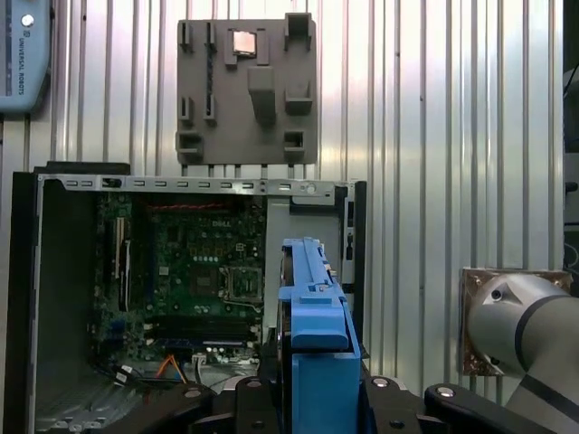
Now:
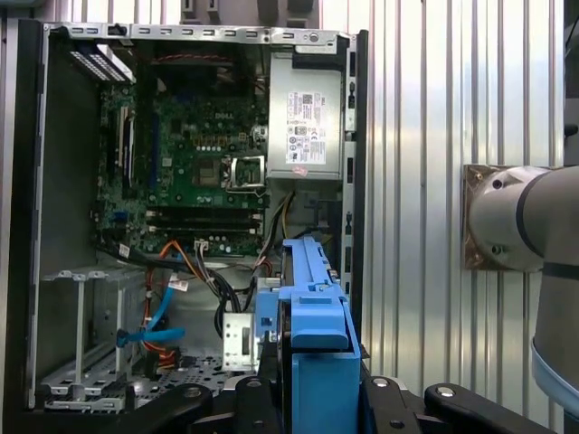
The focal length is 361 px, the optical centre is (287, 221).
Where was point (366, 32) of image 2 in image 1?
[365, 183]
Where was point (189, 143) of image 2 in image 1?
[186, 252]
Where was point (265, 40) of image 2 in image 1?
[261, 191]
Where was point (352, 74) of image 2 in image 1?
[350, 223]
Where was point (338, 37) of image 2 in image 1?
[336, 187]
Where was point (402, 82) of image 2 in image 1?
[401, 184]
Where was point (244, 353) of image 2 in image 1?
out of view
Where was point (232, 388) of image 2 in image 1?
on the gripper
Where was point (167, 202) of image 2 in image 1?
[165, 312]
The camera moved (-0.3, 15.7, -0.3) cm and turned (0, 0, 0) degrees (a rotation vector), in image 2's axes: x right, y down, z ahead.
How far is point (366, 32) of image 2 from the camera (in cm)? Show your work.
Match in image 1: (365, 183)
Lens distortion: small
With the camera's turn undone = (365, 183) rotated by (0, 0, 0) degrees = (365, 183)
Disparity in y = 183 − 32 = 151 px
Pixels from centre = 183 − 221 = -38 px
Depth = (focal length × move down − pixels from centre × move ahead) ÷ disparity = (361 × 15.7 − (-38) × (-0.3)) ÷ 151 = (5667.7 − 11.4) ÷ 151 = 5656.3 ÷ 151 = 37.5 cm
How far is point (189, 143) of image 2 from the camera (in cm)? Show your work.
Match in image 1: (186, 252)
Lens distortion: small
With the camera's turn undone = (186, 252) rotated by (0, 0, 0) degrees = (186, 252)
Disparity in y = 252 − 143 = 109 px
Pixels from centre = 252 − 221 = 31 px
Depth = (focal length × move down − pixels from centre × move ahead) ÷ disparity = (361 × 15.7 − 31 × (-0.3)) ÷ 109 = (5667.7 − (-9.3)) ÷ 109 = 5677 ÷ 109 = 52.1 cm
